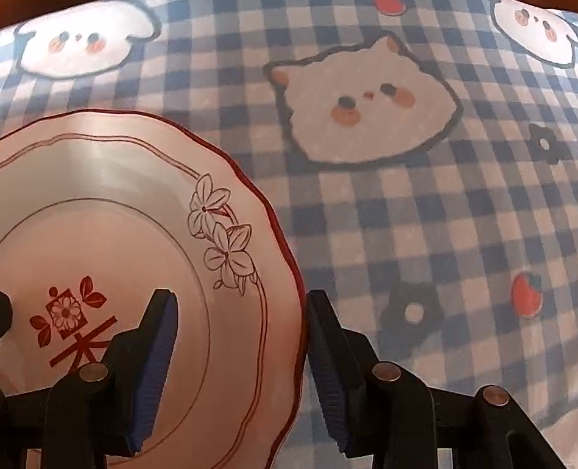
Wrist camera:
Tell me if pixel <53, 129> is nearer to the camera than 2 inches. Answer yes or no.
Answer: No
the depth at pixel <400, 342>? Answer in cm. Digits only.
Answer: 14.9
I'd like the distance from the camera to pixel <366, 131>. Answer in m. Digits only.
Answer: 0.183
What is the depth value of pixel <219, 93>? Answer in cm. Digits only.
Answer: 18.5
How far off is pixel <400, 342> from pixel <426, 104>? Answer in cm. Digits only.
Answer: 12.8
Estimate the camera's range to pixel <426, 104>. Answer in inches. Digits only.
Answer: 7.6
